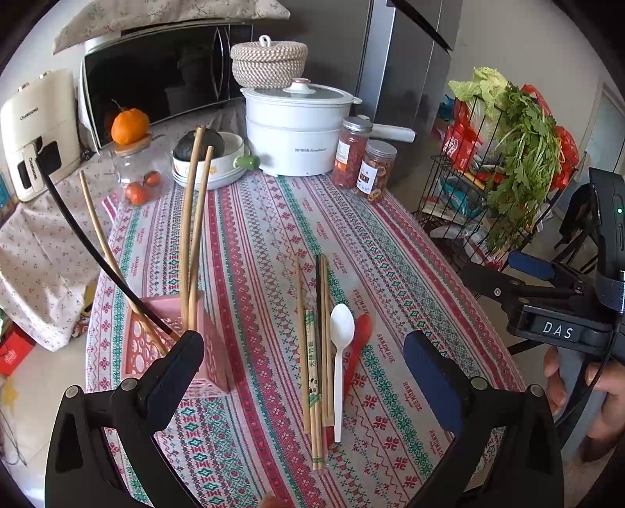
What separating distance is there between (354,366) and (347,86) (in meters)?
0.705

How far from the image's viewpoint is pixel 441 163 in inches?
17.88

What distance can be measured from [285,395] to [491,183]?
1.579 feet

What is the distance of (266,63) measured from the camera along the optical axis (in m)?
0.347

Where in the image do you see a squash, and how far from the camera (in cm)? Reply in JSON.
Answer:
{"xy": [187, 146], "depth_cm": 37.8}

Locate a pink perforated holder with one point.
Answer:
(211, 344)

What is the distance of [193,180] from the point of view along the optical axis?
0.428ft

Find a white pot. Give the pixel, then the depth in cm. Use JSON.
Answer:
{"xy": [293, 133], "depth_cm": 39.9}

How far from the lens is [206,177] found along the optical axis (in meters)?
0.157

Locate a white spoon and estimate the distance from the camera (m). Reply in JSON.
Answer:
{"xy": [341, 344], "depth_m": 0.262}

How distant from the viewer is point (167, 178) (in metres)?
0.456

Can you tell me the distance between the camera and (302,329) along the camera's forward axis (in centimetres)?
27.7

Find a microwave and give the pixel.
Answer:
(156, 78)

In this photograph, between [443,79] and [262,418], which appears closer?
[262,418]

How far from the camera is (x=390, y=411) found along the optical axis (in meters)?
0.218

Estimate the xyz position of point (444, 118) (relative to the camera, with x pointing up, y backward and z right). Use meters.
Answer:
(1.582, -1.933, 1.513)

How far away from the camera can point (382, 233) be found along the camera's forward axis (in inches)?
16.09

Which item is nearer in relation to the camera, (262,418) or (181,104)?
(262,418)

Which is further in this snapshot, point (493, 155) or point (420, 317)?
point (493, 155)

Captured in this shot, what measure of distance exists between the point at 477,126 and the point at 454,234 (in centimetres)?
27.3

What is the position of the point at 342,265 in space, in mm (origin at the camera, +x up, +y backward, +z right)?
(-2, -353, 55)

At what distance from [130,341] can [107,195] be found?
52.9 centimetres
